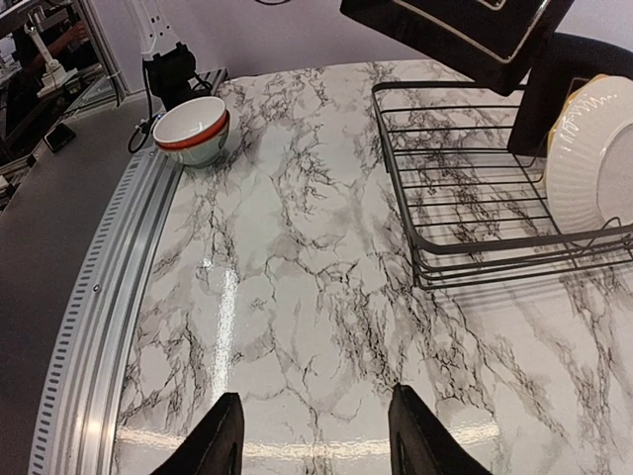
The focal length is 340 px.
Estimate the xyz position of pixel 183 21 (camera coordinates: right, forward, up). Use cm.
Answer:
(-29.7, 66.2, 50.6)

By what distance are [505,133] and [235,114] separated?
47.8 centimetres

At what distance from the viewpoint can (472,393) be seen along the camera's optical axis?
0.839 feet

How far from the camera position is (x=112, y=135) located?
654 mm

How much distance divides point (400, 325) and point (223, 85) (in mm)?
641

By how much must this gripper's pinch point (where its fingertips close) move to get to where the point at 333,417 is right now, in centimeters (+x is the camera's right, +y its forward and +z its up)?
(1.9, 17.1, -10.5)

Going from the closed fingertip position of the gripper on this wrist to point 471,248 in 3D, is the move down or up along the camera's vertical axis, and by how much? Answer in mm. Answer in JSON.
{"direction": "up", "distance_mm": 42}

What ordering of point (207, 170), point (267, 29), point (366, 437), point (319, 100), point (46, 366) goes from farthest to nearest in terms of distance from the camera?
point (267, 29)
point (319, 100)
point (207, 170)
point (46, 366)
point (366, 437)

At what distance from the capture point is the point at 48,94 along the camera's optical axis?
41.28 inches

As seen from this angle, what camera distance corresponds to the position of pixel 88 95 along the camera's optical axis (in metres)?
0.896

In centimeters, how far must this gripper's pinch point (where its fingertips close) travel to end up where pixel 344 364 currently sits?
21.3

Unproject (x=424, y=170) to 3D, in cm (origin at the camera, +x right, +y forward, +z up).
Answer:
(15.6, 43.7, 8.7)

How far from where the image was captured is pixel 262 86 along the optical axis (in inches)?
26.14

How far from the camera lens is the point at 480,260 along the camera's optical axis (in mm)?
338

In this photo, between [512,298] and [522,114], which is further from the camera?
[522,114]

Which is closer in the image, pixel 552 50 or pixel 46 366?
pixel 552 50

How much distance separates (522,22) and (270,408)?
1.403ft

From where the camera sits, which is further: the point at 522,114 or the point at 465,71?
the point at 522,114

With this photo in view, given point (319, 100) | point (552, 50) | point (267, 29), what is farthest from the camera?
point (267, 29)

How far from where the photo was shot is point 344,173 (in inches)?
17.81

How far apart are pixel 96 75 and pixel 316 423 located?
54.07 inches

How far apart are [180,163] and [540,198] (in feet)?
1.773

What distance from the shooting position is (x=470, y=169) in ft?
1.403

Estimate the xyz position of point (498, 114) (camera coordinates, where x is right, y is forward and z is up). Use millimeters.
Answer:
(331, 506, 210)

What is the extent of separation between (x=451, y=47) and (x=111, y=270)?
1.556 ft

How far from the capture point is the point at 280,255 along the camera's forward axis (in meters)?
0.381

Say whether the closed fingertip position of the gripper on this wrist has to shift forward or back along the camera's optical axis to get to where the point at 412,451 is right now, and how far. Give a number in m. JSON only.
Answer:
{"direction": "back", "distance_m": 0.022}
